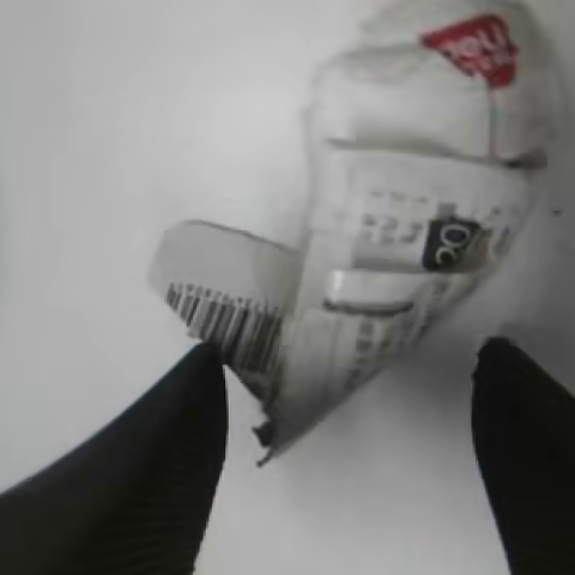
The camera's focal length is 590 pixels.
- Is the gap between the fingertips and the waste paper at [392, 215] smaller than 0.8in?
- no
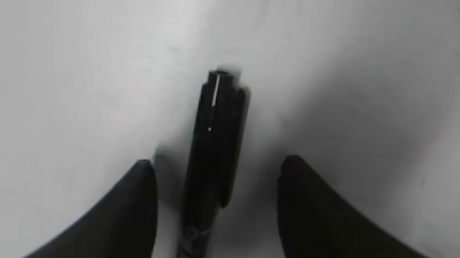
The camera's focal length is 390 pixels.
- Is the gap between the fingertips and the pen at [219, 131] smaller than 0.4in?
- no
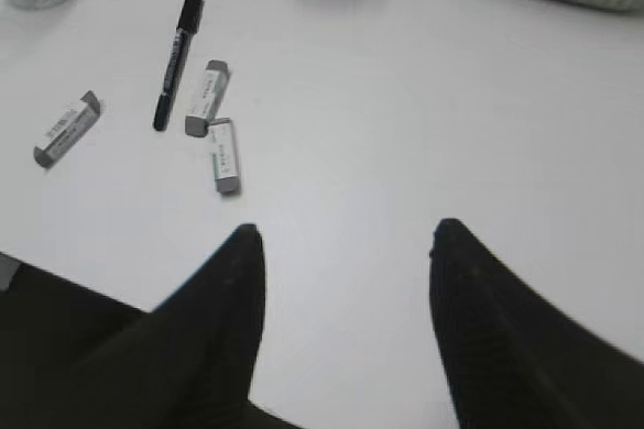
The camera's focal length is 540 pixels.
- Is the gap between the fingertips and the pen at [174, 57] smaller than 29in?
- yes
